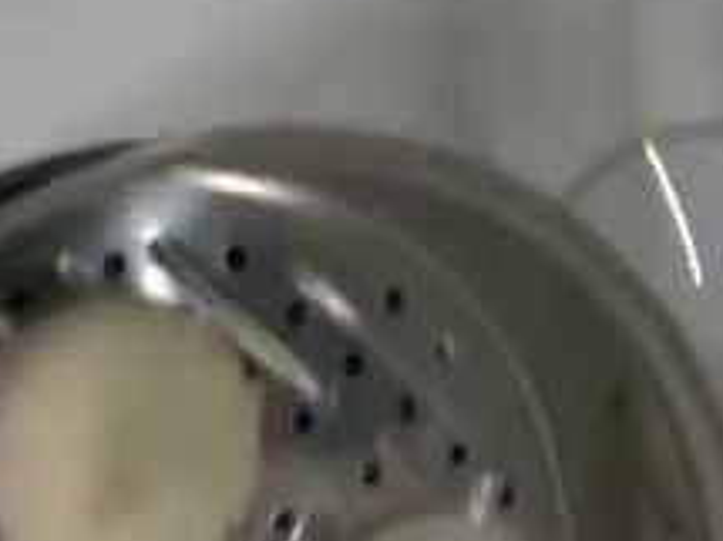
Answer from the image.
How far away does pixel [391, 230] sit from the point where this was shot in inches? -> 13.1 inches
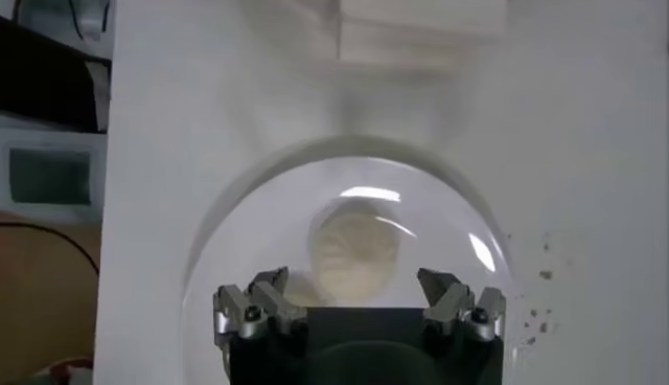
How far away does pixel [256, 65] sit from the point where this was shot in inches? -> 13.3 inches
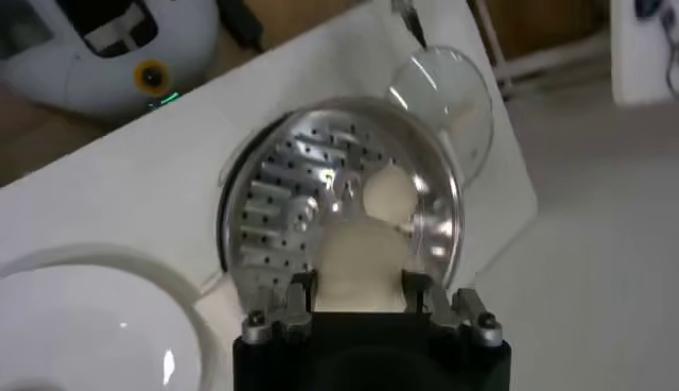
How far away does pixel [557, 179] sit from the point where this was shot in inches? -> 37.8 inches
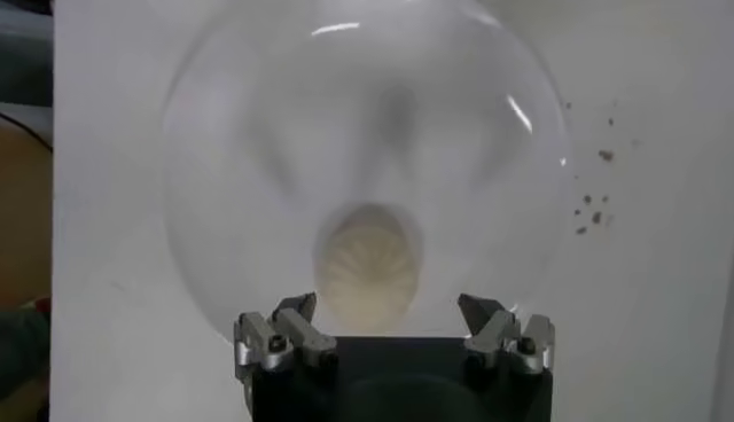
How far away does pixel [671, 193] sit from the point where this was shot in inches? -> 13.6 inches
